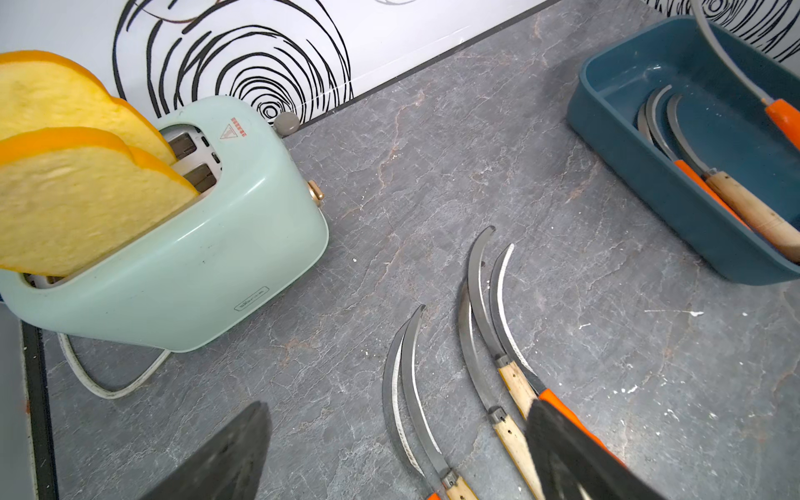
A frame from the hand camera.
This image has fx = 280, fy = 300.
Counting only the direction the gripper points, the loose sickles near column 476, row 294 are ahead of the jaw tips by 22.1 cm.
The left/right displacement of the loose sickles near column 476, row 294 relative to the tool tip is 9.6 cm right.
